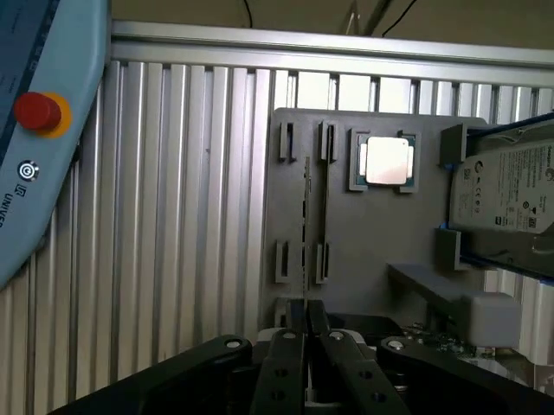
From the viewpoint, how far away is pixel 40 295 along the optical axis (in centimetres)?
32.1

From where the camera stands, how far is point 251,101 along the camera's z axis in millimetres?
327

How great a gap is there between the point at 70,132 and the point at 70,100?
26 millimetres

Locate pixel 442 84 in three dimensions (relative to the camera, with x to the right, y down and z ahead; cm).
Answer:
(16.2, -12.4, 32.9)

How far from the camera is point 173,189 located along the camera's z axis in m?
0.325

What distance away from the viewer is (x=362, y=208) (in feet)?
1.056

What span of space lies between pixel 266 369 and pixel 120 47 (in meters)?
0.335

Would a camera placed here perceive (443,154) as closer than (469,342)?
No

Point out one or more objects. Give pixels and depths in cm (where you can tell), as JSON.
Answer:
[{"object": "ram", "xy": [305, 216]}, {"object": "hard drive", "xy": [505, 194], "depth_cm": 24.6}, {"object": "teach pendant", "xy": [39, 129], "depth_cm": 26.2}]

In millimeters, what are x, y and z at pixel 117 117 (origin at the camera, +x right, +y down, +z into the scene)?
(-151, -90, 321)

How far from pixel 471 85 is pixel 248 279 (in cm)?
28.9

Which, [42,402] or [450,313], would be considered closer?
[450,313]

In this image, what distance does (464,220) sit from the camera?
0.293m

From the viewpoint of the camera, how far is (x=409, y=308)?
0.327 m

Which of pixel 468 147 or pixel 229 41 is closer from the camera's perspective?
pixel 468 147

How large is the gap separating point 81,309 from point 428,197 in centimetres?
34.9

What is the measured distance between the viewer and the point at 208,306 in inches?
13.01

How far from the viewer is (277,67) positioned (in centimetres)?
32.4
